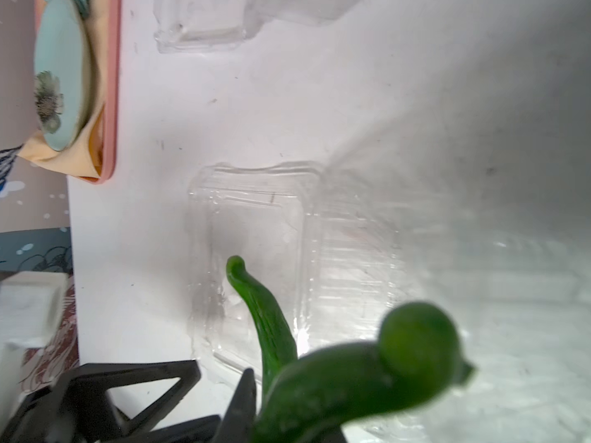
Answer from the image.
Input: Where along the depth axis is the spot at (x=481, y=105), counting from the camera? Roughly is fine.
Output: 15 centimetres
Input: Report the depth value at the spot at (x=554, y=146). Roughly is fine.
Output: 13 centimetres
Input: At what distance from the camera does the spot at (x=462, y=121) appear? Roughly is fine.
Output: 15 centimetres
